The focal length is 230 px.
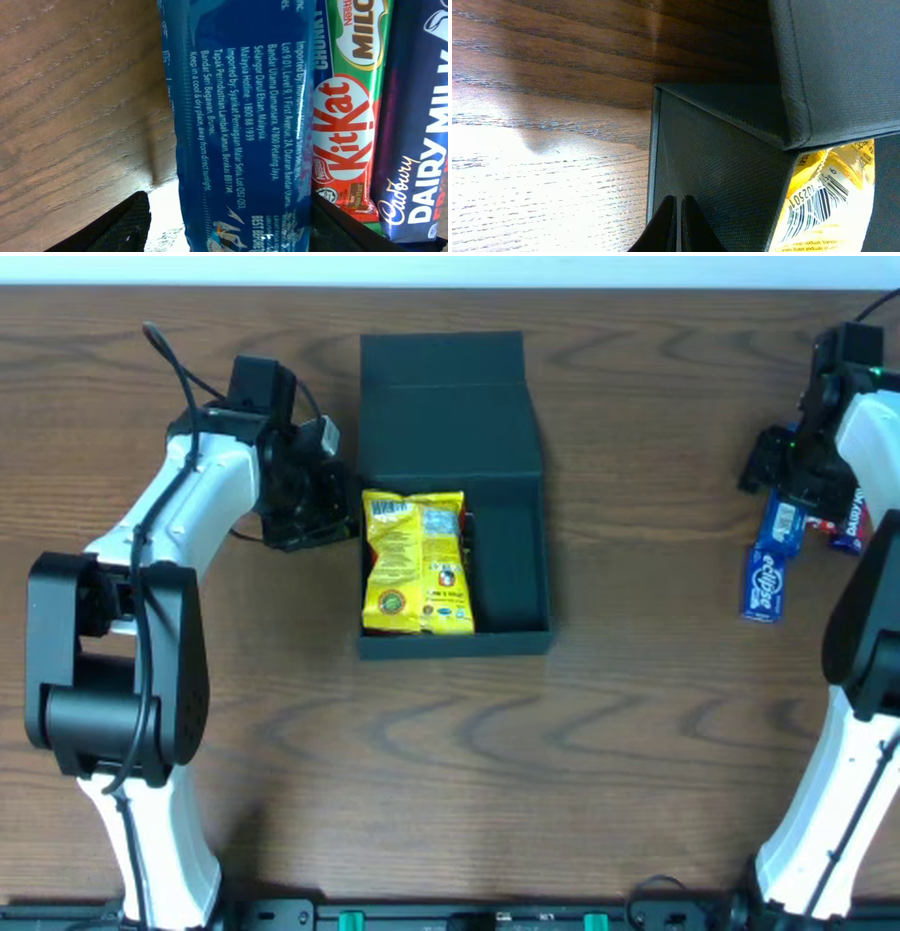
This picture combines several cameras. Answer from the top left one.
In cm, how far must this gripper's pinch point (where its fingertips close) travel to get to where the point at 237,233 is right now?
2.6

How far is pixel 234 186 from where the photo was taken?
2.59 inches

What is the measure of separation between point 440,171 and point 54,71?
160mm

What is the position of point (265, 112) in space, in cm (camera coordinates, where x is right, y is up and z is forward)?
(1.1, 0.3, 6.0)

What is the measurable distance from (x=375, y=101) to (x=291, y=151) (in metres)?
0.043

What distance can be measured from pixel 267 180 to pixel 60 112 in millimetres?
89

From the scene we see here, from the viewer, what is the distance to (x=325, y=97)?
8.0 centimetres

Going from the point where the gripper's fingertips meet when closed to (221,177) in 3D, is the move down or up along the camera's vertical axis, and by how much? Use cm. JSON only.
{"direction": "up", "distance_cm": 2.0}

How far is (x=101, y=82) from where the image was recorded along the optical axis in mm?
92

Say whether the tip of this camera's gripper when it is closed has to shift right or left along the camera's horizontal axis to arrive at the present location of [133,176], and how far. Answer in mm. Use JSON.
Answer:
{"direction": "left", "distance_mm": 41}

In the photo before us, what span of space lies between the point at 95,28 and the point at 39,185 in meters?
0.077

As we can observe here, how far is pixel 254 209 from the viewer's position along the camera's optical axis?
67 mm

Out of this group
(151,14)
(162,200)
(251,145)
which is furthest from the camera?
(162,200)

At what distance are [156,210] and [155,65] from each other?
0.068 metres

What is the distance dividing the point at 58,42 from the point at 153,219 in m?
0.087

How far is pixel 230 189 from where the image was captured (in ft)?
0.217

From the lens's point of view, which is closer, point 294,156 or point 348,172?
point 294,156

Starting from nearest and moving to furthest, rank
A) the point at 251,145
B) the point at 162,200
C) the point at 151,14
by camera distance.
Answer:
1. the point at 251,145
2. the point at 151,14
3. the point at 162,200

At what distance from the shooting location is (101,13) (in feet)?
0.277

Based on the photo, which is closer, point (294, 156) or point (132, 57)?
point (294, 156)

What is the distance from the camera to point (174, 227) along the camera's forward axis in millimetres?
113

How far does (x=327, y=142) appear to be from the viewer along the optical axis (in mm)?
85

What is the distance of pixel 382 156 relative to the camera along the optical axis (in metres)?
0.095

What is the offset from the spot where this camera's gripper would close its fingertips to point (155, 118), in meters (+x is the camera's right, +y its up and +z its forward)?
(-0.028, 0.038, 0.002)

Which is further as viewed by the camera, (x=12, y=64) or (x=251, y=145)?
(x=12, y=64)

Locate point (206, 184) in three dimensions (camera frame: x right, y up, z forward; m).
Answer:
(-0.005, -0.017, 0.067)

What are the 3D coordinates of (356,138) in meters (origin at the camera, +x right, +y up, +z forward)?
(0.050, -0.005, 0.084)
